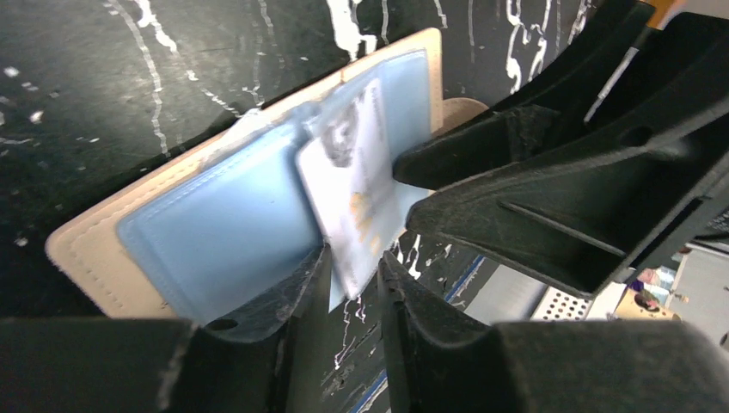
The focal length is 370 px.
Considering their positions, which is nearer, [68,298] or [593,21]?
[68,298]

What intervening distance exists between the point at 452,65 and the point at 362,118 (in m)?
0.079

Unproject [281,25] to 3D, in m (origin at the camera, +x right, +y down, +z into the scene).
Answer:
(-0.023, -0.056, 0.113)

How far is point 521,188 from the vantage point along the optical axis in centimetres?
13.6

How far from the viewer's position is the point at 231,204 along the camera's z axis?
0.114m

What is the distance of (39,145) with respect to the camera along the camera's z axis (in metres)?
0.081

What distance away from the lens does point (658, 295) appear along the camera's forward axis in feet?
8.736

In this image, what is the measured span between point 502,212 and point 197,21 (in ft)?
0.388

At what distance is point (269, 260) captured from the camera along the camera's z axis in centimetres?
13.4

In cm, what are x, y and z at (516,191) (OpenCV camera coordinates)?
(5.8, -0.7, 13.6)

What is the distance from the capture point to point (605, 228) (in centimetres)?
14.1

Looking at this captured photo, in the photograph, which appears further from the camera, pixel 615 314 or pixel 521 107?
pixel 615 314

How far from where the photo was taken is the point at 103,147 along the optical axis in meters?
0.090

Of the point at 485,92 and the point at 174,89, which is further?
the point at 485,92

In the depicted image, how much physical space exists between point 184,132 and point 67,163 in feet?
0.093

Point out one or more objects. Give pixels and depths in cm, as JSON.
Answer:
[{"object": "silvery credit card", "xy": [352, 190], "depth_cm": 15.3}]

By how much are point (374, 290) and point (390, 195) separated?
68 mm

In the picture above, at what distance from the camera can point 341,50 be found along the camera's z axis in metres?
0.134
